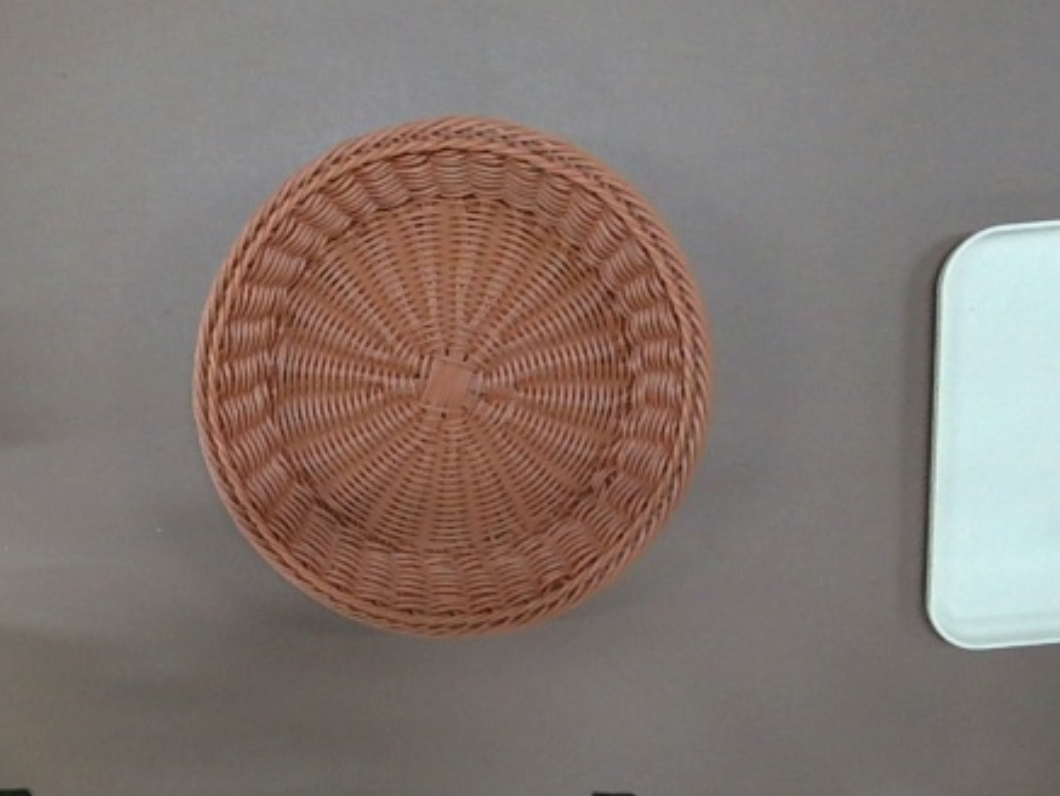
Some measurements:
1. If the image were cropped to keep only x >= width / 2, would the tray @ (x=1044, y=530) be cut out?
No.
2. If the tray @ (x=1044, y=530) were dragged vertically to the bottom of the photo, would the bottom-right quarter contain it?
Yes.
